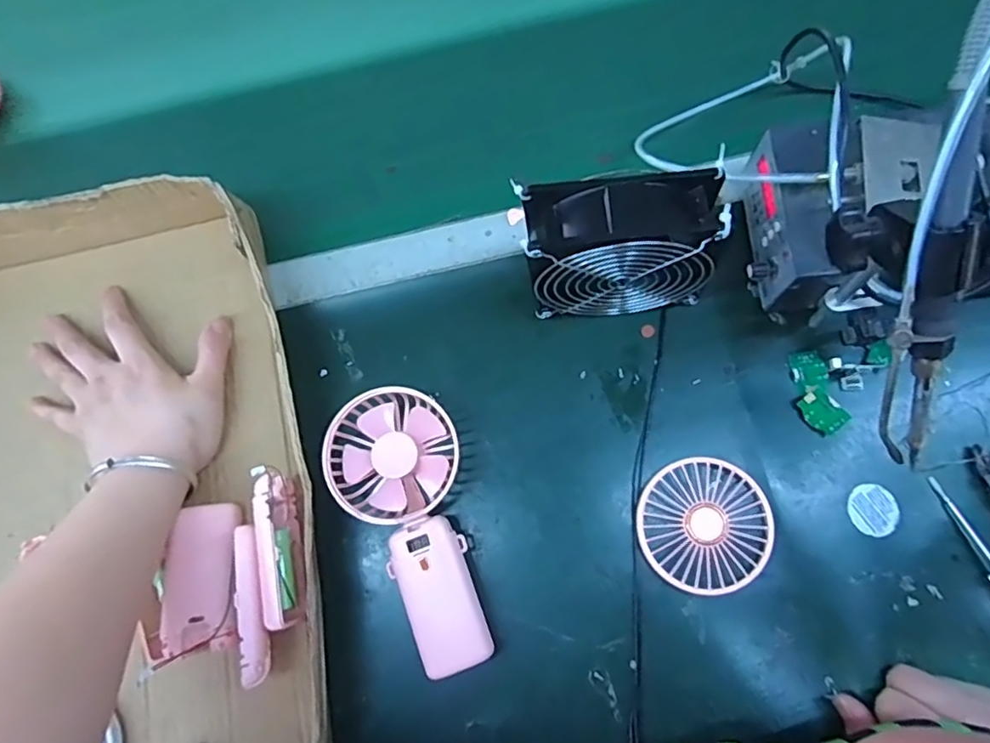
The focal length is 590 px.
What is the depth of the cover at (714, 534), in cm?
39.9
